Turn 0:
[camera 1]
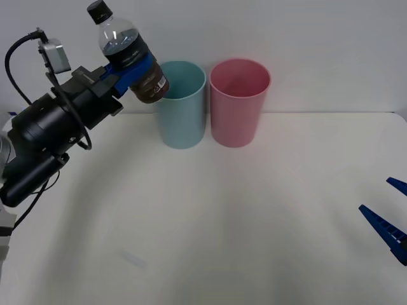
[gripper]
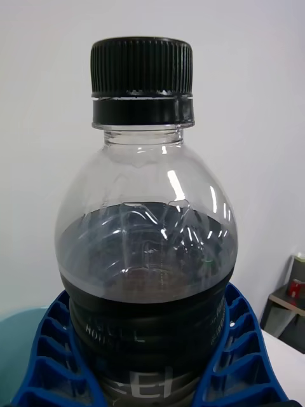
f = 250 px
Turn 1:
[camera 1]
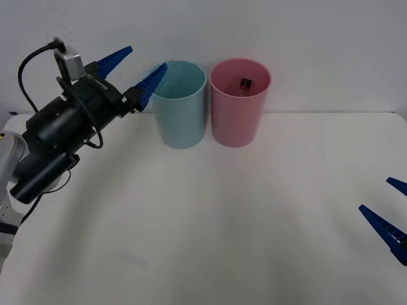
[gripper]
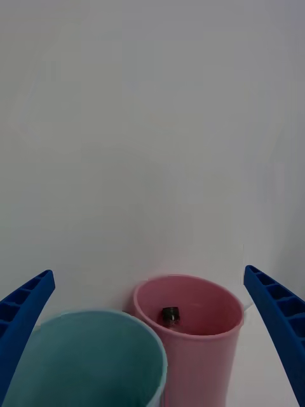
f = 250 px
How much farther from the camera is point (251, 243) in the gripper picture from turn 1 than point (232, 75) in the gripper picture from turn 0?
14.9 cm.
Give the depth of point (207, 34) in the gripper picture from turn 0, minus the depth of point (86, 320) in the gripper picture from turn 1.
11.2 cm.
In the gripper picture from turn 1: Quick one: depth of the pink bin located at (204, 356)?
Approx. 31.2 cm.
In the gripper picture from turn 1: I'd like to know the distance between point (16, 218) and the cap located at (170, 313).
Approx. 30.8 cm.
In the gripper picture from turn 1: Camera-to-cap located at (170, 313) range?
Approx. 44.5 cm.
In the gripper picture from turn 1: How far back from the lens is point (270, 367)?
Approx. 54.1 cm.
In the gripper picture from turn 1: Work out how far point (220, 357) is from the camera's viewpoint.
Approx. 32.4 cm.
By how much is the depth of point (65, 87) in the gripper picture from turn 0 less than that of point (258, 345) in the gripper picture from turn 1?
31.0 cm.
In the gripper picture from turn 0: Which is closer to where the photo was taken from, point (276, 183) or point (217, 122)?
Point (217, 122).
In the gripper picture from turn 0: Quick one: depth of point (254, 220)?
Approx. 81.1 cm.
